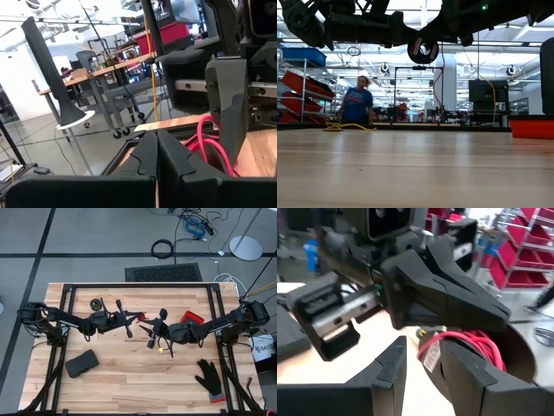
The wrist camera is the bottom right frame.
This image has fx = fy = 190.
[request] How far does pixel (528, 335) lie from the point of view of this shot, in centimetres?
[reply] It's about 226.6 cm away.
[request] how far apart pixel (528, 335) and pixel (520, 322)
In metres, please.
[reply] I get 0.344 m.
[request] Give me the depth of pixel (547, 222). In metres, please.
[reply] 2.528 m from the camera.
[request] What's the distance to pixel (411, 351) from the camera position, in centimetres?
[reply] 43.7 cm from the camera.
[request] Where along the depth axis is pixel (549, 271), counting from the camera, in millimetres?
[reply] Depth: 3164 mm.
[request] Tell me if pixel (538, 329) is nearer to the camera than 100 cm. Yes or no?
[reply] no
